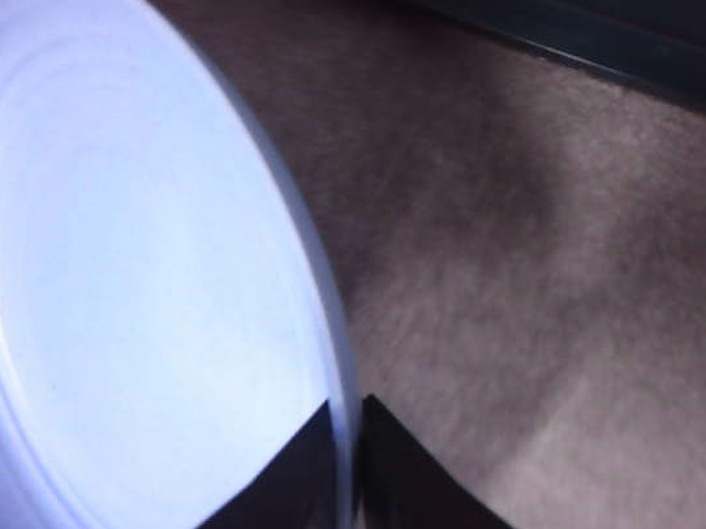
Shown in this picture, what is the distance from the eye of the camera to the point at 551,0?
0.134 meters

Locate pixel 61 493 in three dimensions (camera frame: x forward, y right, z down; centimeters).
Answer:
(20.2, -10.0, 7.9)

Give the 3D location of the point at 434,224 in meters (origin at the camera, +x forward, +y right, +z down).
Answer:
(0.158, 0.022, -0.011)

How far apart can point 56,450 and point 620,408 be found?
0.181m

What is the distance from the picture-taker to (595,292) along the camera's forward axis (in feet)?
0.468

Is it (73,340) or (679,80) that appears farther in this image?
(73,340)

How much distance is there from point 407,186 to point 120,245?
0.085 meters

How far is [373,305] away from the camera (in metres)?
0.169

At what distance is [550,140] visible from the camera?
14.3 cm

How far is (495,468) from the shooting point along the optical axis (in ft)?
0.522

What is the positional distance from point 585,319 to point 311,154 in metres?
0.087

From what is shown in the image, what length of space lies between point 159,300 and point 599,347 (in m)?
0.118

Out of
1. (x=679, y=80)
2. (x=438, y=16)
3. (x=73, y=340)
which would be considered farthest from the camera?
(x=73, y=340)

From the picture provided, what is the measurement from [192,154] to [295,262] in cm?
6.0

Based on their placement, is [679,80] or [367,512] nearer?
[367,512]

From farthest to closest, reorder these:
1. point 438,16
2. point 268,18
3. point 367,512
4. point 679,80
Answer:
point 268,18 → point 438,16 → point 679,80 → point 367,512

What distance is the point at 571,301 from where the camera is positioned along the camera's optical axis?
5.72 inches

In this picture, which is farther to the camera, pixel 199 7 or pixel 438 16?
pixel 199 7

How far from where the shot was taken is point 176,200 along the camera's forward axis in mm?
153

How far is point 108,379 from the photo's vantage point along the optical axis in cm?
18.8

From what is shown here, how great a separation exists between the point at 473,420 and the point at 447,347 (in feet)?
0.069

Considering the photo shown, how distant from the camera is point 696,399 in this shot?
5.36 inches

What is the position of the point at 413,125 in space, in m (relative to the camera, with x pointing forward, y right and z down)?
(0.157, 0.016, -0.037)
